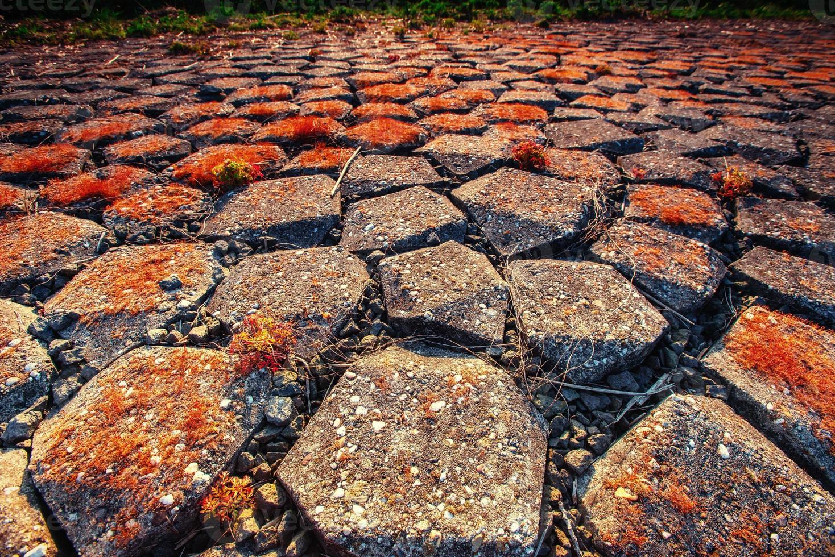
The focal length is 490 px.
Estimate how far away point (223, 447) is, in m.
0.714
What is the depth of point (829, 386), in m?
0.787
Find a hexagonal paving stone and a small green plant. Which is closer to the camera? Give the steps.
Hexagonal paving stone: at (130, 297), depth ≈ 88.2 cm
Small green plant: at (235, 173), depth ≈ 115.1 cm
Depths: 88.2 < 115.1
Closer to the camera: hexagonal paving stone
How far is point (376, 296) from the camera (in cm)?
92.4
